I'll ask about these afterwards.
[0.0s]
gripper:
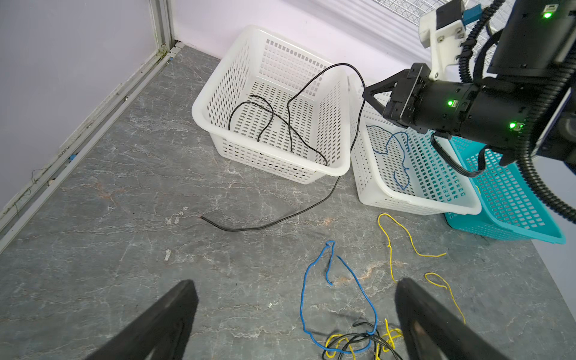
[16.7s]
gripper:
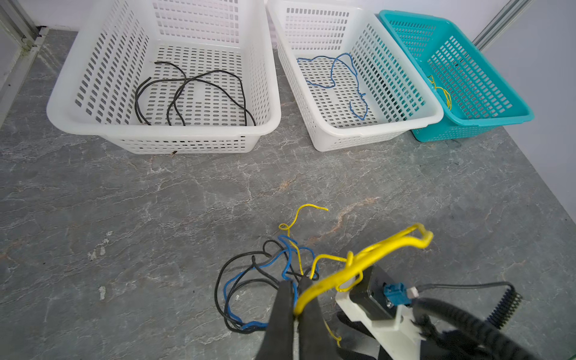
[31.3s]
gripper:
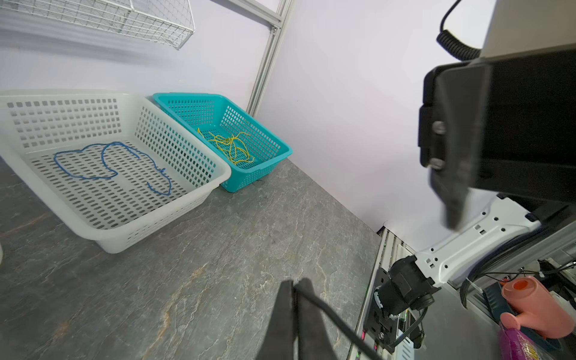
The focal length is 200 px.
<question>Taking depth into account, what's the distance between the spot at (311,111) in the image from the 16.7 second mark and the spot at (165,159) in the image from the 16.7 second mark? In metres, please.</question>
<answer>Around 0.248 m</answer>
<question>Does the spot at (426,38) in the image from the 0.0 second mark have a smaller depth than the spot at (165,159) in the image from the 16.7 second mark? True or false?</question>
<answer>True</answer>
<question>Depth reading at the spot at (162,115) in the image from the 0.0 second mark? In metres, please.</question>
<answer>Around 0.396 m</answer>
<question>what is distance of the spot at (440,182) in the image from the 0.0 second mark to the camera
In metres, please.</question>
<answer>Around 0.492 m</answer>
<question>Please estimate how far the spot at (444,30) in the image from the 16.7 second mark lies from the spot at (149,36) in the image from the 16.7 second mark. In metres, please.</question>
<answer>Around 0.758 m</answer>
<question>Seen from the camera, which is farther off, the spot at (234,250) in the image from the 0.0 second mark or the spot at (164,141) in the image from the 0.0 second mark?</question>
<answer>The spot at (164,141) in the image from the 0.0 second mark</answer>
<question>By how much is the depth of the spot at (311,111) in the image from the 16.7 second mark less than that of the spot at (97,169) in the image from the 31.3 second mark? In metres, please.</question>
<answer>0.117 m</answer>
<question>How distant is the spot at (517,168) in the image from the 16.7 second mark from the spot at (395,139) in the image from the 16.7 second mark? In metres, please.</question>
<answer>Around 0.350 m</answer>
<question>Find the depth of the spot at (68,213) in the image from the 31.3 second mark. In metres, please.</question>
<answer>Around 0.252 m</answer>
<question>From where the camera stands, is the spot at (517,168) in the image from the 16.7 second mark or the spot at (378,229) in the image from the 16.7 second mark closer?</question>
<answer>The spot at (378,229) in the image from the 16.7 second mark</answer>
